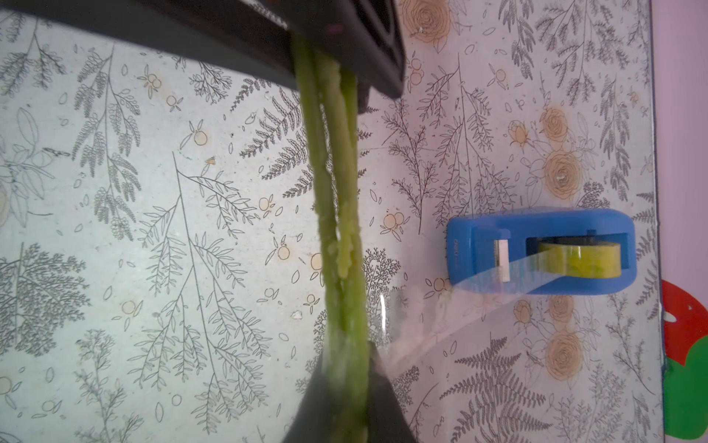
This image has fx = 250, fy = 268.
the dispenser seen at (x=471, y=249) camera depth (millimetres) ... 171
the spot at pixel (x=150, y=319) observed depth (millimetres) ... 156
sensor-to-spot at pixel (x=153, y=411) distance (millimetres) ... 156
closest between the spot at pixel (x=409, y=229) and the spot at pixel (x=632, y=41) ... spot at pixel (x=409, y=229)
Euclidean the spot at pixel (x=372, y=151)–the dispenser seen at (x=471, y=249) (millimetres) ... 96
